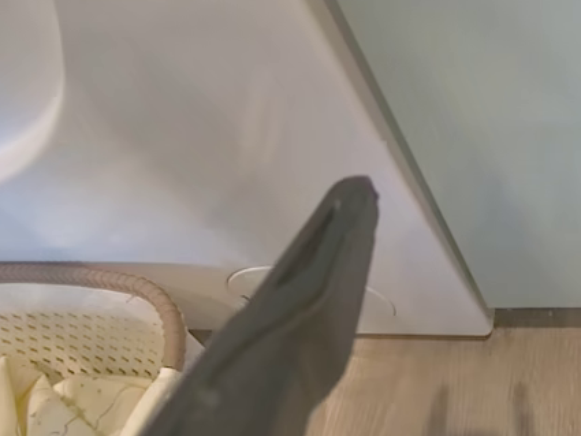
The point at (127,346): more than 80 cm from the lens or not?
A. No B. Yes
A
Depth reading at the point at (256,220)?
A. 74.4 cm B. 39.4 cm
B
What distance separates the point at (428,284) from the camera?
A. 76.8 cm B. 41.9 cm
B
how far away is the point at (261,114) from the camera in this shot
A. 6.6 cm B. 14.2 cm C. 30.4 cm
C
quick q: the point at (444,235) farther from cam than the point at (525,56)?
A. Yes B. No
A
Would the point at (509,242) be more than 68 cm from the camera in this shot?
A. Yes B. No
B
